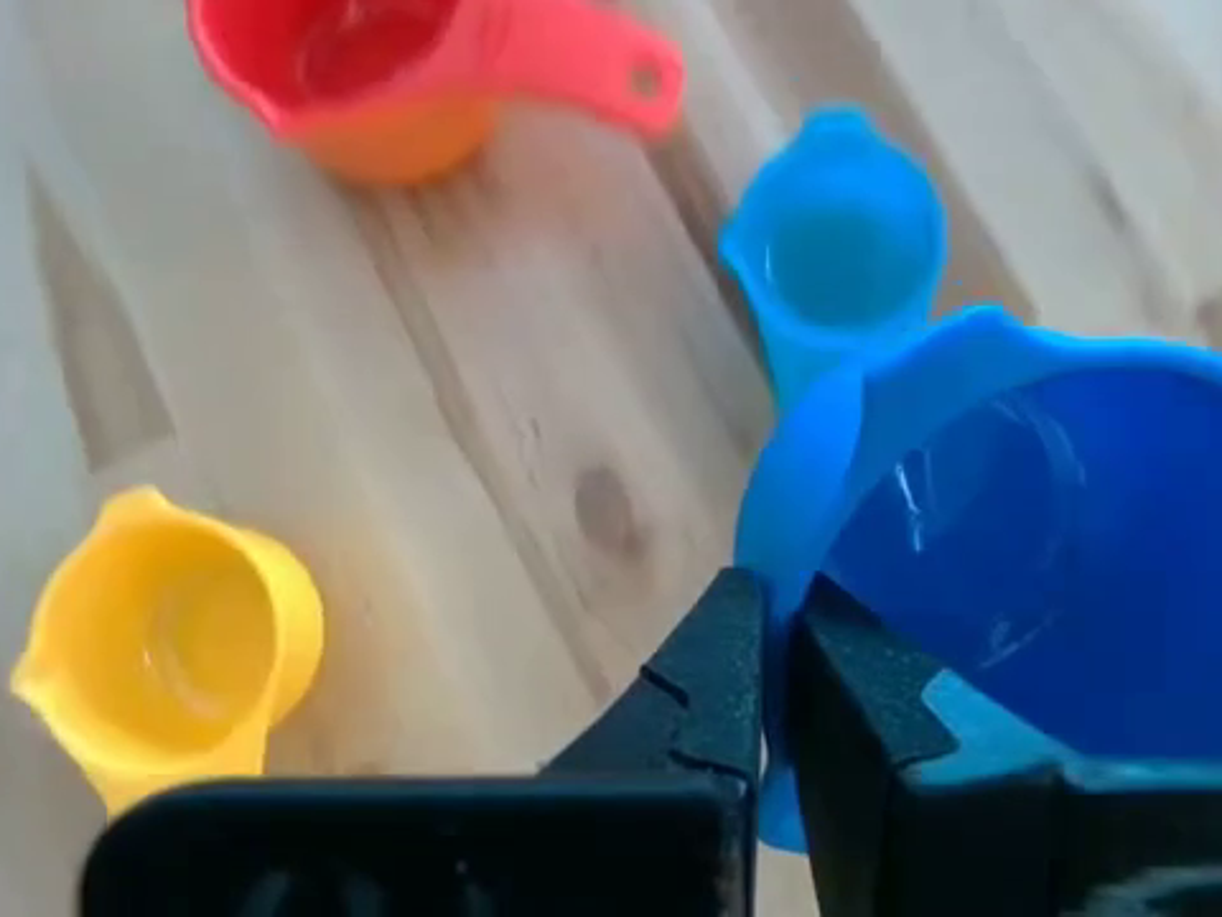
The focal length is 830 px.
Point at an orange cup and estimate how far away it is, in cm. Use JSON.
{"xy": [408, 100], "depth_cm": 22.5}
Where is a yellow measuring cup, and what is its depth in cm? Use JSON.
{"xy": [171, 658], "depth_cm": 25.4}
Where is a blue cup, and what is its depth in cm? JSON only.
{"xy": [1065, 495], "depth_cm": 13.7}
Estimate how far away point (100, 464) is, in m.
0.273
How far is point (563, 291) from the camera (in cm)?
27.4
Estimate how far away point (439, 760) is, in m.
0.256
